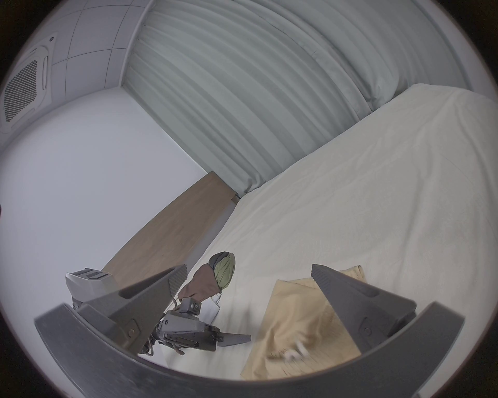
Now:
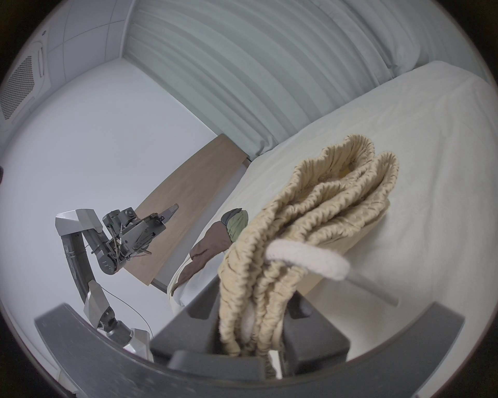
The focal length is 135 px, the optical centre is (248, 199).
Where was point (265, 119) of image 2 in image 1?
[253, 159]
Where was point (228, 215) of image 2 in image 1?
[216, 259]
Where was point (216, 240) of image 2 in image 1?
[204, 285]
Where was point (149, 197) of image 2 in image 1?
[137, 234]
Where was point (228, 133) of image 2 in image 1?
[218, 171]
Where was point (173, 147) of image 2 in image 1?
[164, 184]
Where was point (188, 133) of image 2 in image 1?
[178, 170]
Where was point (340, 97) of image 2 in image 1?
[321, 135]
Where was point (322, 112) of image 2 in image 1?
[306, 151]
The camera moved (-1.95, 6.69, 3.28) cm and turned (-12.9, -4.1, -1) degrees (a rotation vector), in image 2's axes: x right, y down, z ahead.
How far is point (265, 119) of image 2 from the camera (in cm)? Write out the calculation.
In image 1: (253, 159)
Lens distortion: too large to triangulate
Estimated depth ≈ 111.2 cm
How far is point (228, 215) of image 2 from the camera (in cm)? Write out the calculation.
In image 1: (216, 259)
Lens distortion: small
With the camera's turn undone = (216, 259) rotated by (12.9, 4.1, 1) degrees = (227, 224)
Parallax in y = 224 − 215 = 9 px, too small to triangulate
Estimated depth ≈ 64.6 cm
